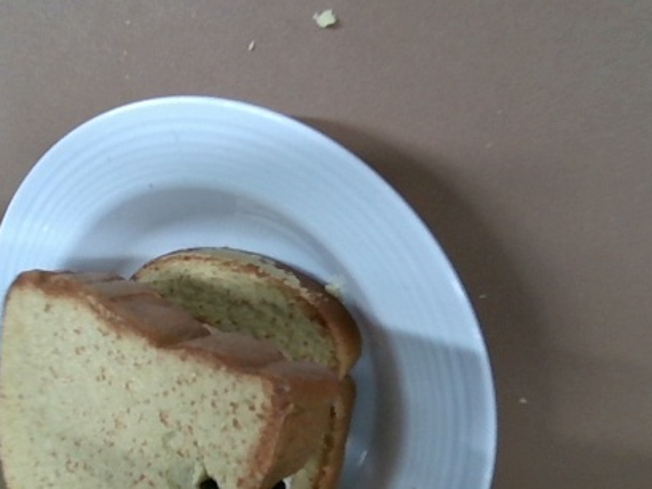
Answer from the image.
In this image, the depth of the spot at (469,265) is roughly 218 millimeters.
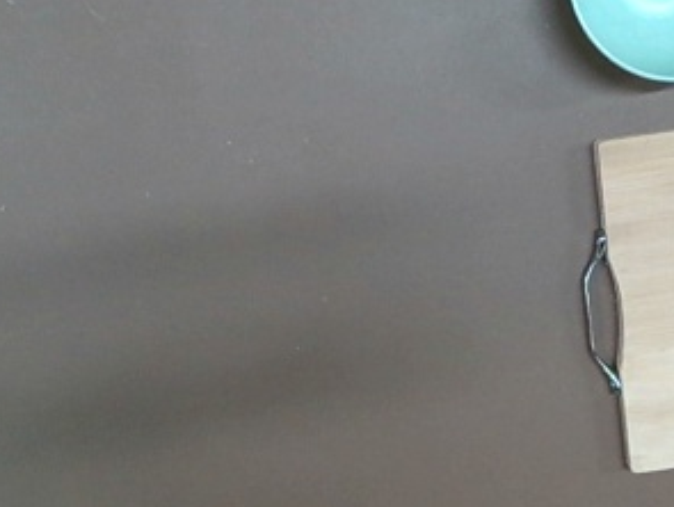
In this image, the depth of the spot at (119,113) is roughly 596 millimeters.
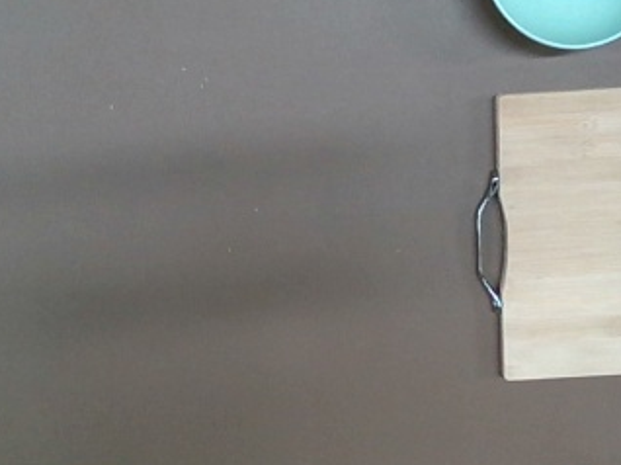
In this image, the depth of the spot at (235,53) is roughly 583 millimeters.
